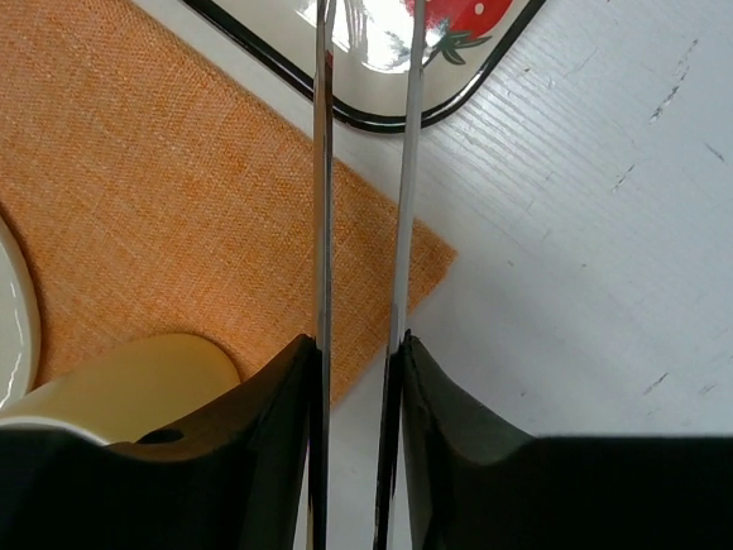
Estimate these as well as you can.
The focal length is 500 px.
<question>If you measured from the camera, would the cup at (127, 386) or the point at (442, 396) be closer?</question>
<answer>the point at (442, 396)</answer>
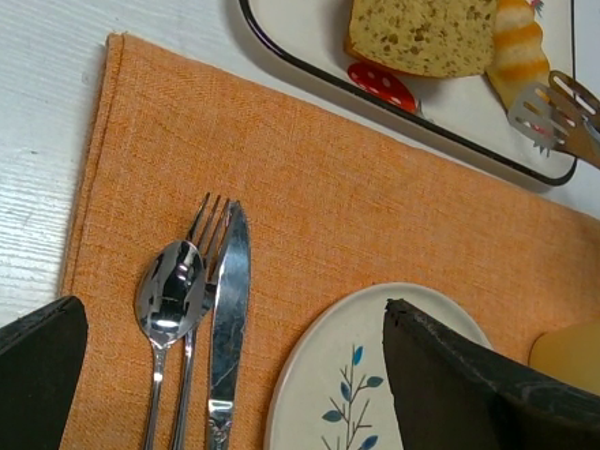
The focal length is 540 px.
<question>If you measured from the camera, would the slice at (422, 11) or the croissant at (518, 48) be closer?</question>
<answer>the slice</answer>
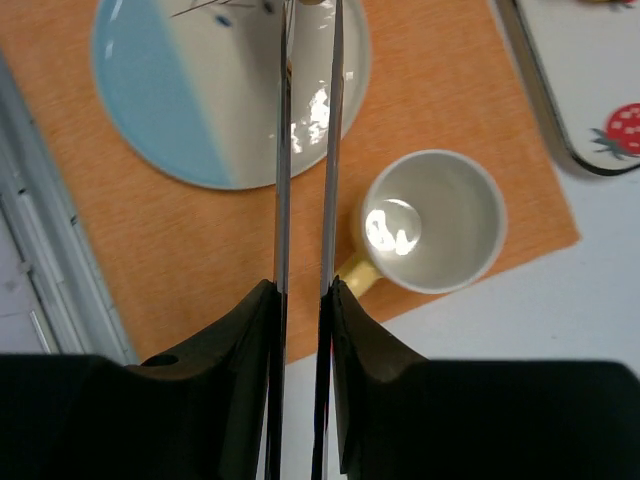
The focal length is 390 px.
<question>If you measured from the camera, would the plate at (169, 91) or the yellow handle at (360, 274) be closer?</question>
<answer>the yellow handle</answer>
